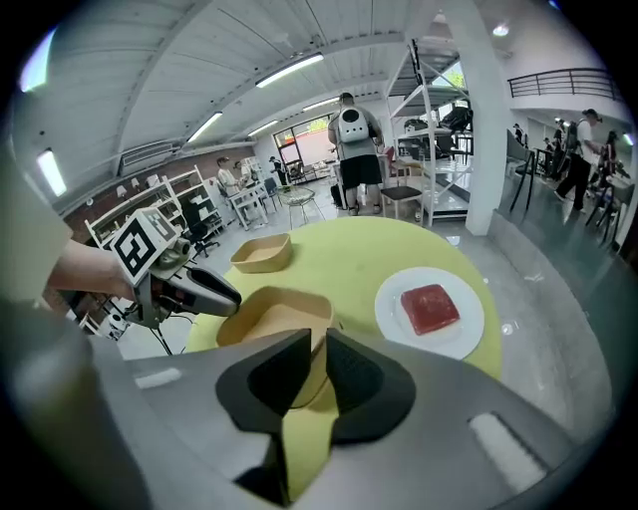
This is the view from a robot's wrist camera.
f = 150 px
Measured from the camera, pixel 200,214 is 3281 mm away.
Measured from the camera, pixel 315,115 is 3900 mm away.
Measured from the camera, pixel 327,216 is 2451 mm away.
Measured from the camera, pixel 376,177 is 1752 mm away.
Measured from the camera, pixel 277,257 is 336 mm away.
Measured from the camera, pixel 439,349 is 128 mm away.
